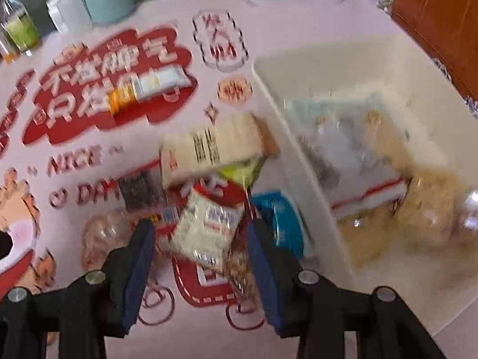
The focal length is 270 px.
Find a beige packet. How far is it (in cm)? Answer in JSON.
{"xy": [212, 146], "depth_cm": 29.4}
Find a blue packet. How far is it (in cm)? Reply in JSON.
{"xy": [282, 222], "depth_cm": 24.2}
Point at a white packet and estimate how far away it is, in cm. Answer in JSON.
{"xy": [209, 227], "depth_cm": 25.6}
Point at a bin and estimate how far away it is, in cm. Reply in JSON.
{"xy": [324, 52], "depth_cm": 28.7}
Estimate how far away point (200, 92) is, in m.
0.387
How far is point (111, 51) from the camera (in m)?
0.497
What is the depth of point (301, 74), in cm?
30.7
